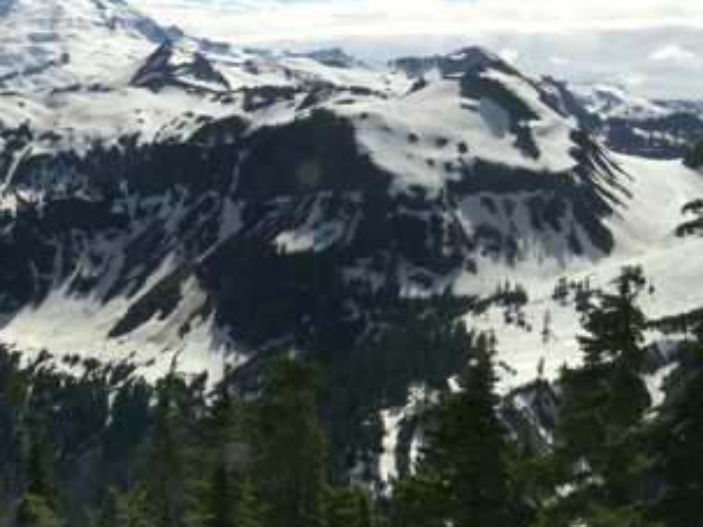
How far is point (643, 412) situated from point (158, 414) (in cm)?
2934

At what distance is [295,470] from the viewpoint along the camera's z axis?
134 ft

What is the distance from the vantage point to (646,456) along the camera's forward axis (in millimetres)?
18907

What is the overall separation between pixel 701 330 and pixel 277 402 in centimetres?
2453

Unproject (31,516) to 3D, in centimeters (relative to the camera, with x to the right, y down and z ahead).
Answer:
(-2245, 1773, 6281)

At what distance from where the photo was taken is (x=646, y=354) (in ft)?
89.9

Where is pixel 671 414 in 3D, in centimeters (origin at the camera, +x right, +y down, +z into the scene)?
(638, 304, 1882)

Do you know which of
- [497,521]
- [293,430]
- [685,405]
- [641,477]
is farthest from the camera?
[293,430]

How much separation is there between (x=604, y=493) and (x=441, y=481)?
6630 millimetres

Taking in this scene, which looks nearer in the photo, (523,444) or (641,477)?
(641,477)

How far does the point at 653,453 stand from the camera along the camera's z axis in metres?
18.7

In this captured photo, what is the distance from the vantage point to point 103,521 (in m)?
30.3

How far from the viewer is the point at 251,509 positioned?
45.3 m

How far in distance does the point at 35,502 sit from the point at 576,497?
4894 cm

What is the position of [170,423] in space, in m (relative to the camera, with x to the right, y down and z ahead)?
(-9.52, 8.42, 47.70)

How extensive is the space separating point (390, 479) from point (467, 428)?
14.5 ft

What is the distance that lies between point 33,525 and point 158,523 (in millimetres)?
19526

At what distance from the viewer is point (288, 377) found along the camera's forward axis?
41370 mm

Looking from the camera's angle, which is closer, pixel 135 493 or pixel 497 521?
pixel 497 521

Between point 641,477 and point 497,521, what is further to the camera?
point 497,521

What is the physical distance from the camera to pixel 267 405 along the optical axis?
4085cm

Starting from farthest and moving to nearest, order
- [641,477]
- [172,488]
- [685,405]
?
[172,488] > [641,477] > [685,405]

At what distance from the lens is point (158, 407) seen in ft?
158
